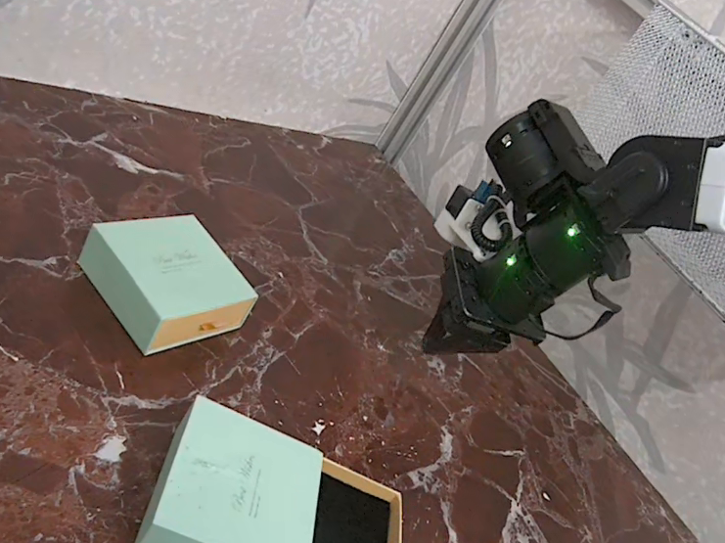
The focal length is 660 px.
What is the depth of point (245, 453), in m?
0.407
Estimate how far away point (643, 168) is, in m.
0.443
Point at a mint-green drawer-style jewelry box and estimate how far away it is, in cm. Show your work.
Location: (178, 296)
Opposite edges: (126, 220), (208, 336)
Span in pixels = √((208 − 126)² + (336 − 220)²) = 142 px
Physical span ≈ 10.0 cm
Distance = focal length × physical span ÷ span in pixels = 660 × 10.0 ÷ 142 = 46.5 cm
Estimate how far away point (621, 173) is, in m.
0.453
